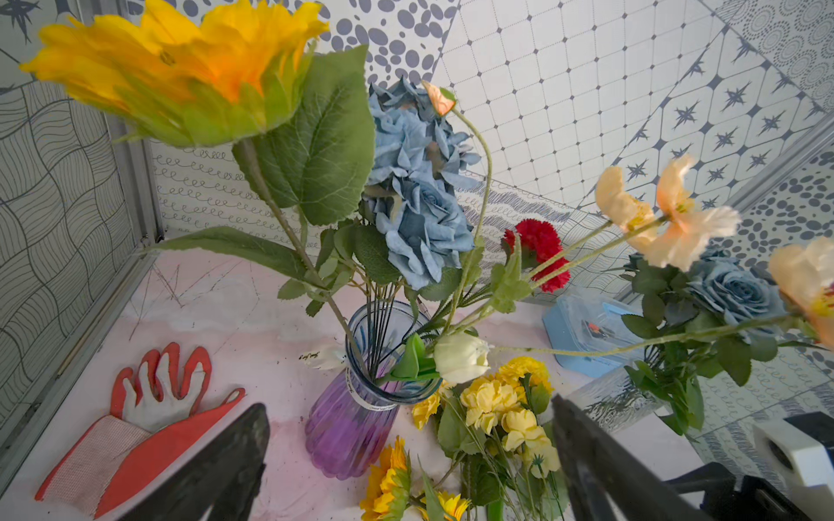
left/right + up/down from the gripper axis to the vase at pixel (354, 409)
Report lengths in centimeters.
In the gripper's own frame, pointing the fingers straight at the vase at pixel (354, 409) calls for a shift of 5.6 centimeters left and 17.3 centimeters down.

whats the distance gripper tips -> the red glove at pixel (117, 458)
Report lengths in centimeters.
Close to 38.5 centimeters.

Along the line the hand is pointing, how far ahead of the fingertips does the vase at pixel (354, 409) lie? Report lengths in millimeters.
Close to 132 millimeters.

